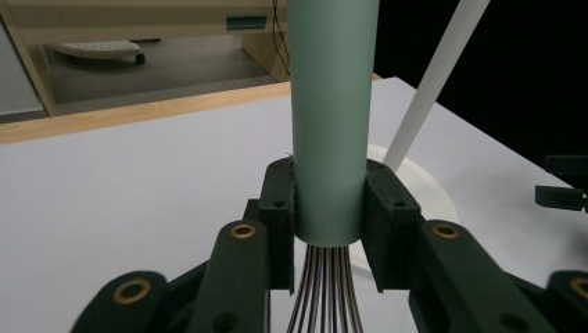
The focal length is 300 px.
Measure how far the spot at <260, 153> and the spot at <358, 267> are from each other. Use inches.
About 7.6 inches.
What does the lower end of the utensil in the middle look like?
Several thin, shiny metal wires
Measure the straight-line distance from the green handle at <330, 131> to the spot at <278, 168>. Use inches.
About 1.0 inches.
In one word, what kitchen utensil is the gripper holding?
Whisk
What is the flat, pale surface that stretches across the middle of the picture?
It is a white tabletop with a light wooden edge.
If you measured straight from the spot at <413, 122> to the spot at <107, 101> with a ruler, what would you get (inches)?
About 64.1 inches.
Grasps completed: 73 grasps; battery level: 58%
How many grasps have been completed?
73 grasps have been completed.
